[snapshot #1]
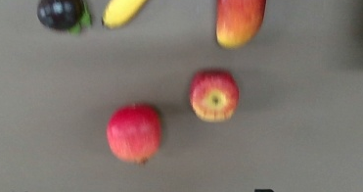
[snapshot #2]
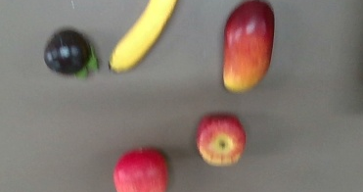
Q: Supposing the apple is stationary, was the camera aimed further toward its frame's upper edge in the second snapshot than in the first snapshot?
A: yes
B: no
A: A
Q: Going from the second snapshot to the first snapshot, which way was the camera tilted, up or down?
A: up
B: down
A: B
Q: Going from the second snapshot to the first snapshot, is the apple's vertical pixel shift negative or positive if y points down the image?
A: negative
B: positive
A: A
